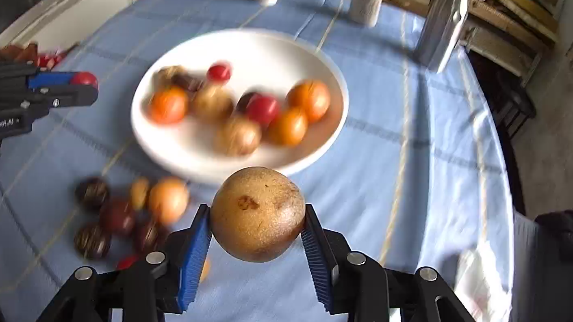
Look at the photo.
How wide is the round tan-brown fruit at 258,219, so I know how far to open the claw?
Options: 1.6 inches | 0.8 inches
1.6 inches
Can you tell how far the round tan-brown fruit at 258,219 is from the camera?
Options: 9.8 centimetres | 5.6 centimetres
9.8 centimetres
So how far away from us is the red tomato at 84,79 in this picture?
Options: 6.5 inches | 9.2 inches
6.5 inches
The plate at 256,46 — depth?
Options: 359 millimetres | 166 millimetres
359 millimetres
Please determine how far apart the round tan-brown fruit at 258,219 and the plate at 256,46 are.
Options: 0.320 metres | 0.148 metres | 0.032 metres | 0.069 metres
0.320 metres
